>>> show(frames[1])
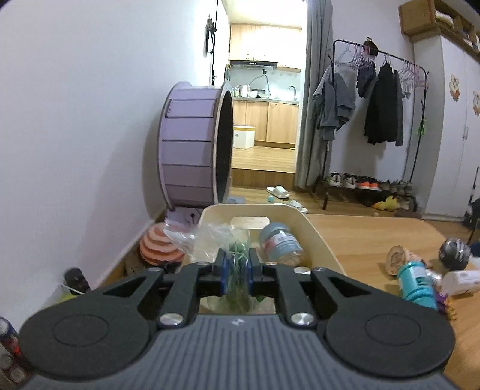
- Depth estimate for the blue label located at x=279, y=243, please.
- The camera is 0.28 meters from the blue label located at x=279, y=243.
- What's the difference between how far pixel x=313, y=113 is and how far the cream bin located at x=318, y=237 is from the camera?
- 1.44 meters.
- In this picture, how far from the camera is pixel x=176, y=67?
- Somewhere near 1.29 meters.
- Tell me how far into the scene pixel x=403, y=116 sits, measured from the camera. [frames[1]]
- 1.68 meters.
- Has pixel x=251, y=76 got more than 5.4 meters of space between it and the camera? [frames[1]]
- No.
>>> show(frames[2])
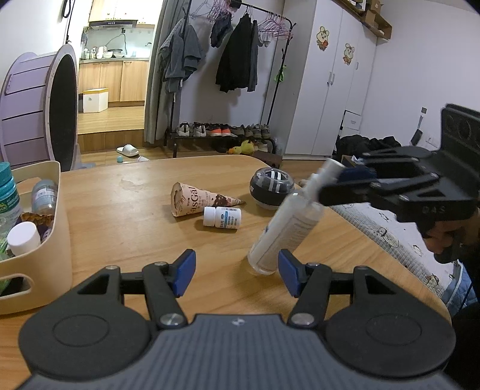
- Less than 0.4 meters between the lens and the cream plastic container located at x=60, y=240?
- Yes.
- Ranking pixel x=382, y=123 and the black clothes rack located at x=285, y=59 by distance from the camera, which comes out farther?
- It's pixel x=382, y=123.
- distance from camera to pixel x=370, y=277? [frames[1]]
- Approximately 0.27 meters.
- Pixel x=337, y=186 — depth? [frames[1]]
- Maybe 1.79 meters.
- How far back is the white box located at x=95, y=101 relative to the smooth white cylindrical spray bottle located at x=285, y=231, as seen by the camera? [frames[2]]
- by 2.14 meters
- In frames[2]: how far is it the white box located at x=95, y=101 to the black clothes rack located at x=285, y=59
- Close to 2.43 meters.
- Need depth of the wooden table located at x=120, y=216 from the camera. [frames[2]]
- Looks like 0.27 meters.
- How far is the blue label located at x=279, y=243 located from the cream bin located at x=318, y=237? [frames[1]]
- Just about 0.05 meters.
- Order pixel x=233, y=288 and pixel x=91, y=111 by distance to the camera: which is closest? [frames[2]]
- pixel x=233, y=288
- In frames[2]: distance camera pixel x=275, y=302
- 0.20 meters, roughly.
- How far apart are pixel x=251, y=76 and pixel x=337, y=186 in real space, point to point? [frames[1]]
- Just about 2.72 meters.
